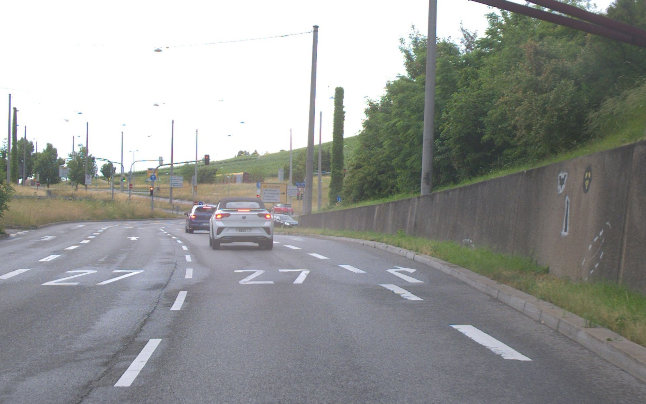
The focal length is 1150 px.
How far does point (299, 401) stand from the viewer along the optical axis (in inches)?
332

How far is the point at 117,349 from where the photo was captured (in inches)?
443

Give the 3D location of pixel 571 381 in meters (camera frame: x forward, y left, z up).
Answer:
(9.28, -2.02, -1.47)

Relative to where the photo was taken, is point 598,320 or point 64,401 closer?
point 64,401

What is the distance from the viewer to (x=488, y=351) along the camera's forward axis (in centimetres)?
1118

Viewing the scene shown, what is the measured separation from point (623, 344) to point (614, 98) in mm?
17938

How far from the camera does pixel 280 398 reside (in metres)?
8.57

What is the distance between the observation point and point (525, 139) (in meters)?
32.4

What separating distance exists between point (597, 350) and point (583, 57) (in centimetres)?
1959

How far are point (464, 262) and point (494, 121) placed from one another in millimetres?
10920

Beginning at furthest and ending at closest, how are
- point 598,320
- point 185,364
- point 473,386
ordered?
point 598,320
point 185,364
point 473,386

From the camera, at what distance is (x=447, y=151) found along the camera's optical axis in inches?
1549

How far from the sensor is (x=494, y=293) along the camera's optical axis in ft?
57.6

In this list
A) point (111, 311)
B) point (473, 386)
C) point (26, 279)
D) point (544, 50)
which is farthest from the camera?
point (544, 50)

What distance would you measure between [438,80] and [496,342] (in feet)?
84.4

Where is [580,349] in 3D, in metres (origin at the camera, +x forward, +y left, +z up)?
(11.46, -2.58, -1.50)

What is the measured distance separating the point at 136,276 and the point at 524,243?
7.72 meters

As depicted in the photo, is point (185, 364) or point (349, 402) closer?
point (349, 402)

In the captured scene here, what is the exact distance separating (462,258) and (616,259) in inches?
283

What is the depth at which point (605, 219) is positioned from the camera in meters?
17.2

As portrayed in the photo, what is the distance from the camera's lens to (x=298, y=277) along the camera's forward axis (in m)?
20.7

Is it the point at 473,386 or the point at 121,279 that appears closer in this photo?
the point at 473,386

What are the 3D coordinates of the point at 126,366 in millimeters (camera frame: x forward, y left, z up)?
(10127, 1711, -1471)
